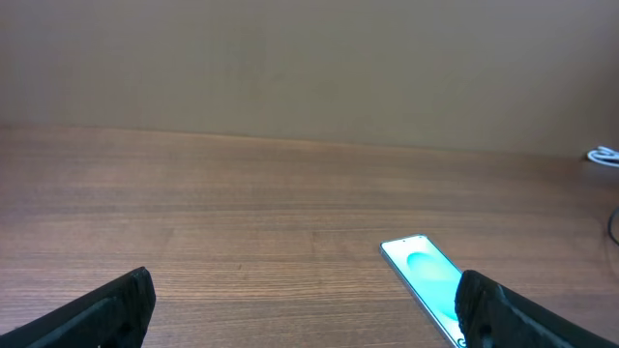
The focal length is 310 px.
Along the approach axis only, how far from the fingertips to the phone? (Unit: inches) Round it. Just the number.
7

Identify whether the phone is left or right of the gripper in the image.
right

